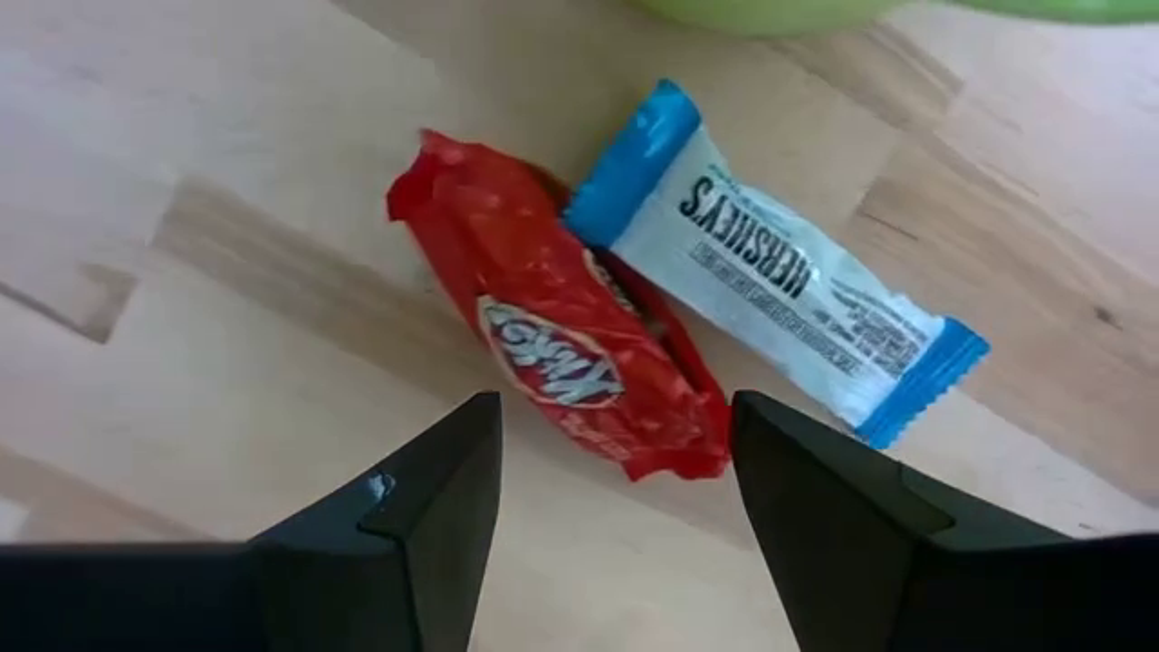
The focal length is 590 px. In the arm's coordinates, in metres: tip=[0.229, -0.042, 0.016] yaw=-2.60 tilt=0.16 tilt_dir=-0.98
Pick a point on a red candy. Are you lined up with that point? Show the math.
Red candy: pixel (571, 354)
Where the gripper would land: (628, 406)
Gap right in the image ≈ -0.011 m
Gap up in the image ≈ 0.010 m
Image right, in the arm's axes = (cos(yaw), sin(yaw)) = (cos(-2.60), sin(-2.60)) = (-0.857, -0.516)
Image up, in the arm's axes = (-sin(yaw), cos(yaw)) = (0.516, -0.857)
Move = gap right · image right + gap up · image up = -0.011 · (-0.857, -0.516) + 0.010 · (0.516, -0.857) = (0.015, -0.003) m
New position = tip + move = (0.229, -0.042) + (0.015, -0.003) = (0.244, -0.045) m
Length of the move = √(0.015² + (-0.003)²) = 0.015 m
Lined up (within 0.02 m)? 0.015 < 0.02, so yes
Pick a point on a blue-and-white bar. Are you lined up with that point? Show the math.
Blue-and-white bar: pixel (770, 256)
Where the gripper would land: (628, 406)
Gap right in the image ≈ 0.029 m
Gap up in the image ≈ 0.029 m
Image right, in the arm's axes = (cos(yaw), sin(yaw)) = (cos(-2.60), sin(-2.60)) = (-0.857, -0.516)
Image up, in the arm's axes = (-sin(yaw), cos(yaw)) = (0.516, -0.857)
Move = gap right · image right + gap up · image up = 0.029 · (-0.857, -0.516) + 0.029 · (0.516, -0.857) = (-0.010, -0.040) m
New position = tip + move = (0.229, -0.042) + (-0.010, -0.040) = (0.219, -0.082) m
Length of the move = √((-0.010)² + (-0.040)²) = 0.041 m
Lined up (within 0.02 m)? 0.041 ≥ 0.02, so no
